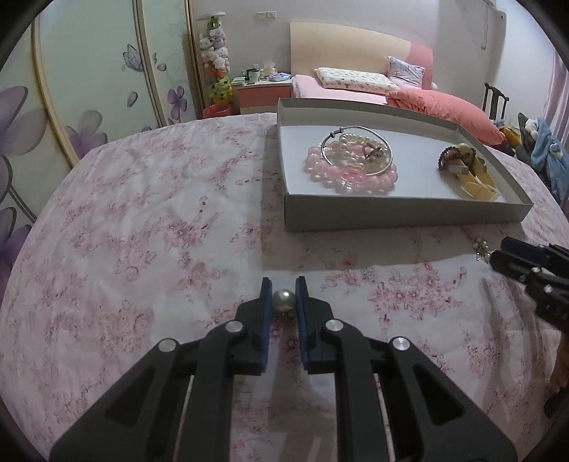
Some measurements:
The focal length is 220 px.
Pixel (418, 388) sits 4.2 cm from the camera.
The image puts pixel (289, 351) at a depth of 10.6 cm.
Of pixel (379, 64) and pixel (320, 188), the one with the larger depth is pixel (379, 64).
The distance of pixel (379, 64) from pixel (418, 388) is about 233.1 cm.
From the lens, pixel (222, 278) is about 13.4 cm away.
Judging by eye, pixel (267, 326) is 8.2 cm from the camera.
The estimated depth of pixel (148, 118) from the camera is 102.0 cm.
